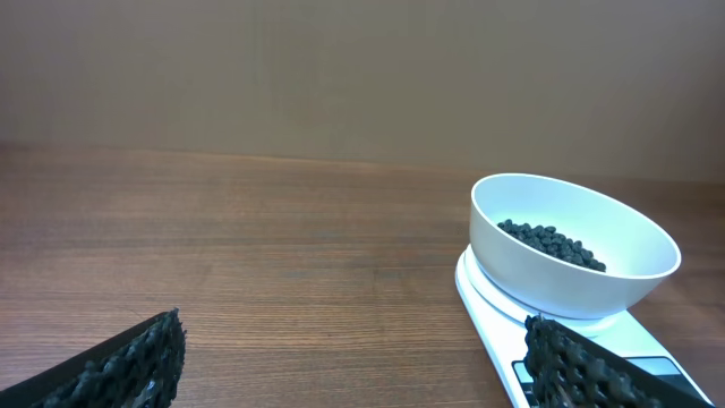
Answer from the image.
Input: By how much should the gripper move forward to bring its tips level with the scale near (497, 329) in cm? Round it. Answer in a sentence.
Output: Measured along the approach axis, the fingertips are short of the scale near (497, 329) by 15 centimetres.
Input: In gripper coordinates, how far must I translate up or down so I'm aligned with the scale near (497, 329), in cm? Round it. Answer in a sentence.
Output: The up/down move of the end effector in its own frame that lines it up with the scale near (497, 329) is 15 centimetres down.
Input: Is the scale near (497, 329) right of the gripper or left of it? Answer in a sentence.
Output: Relative to my fingers, the scale near (497, 329) is on my right.
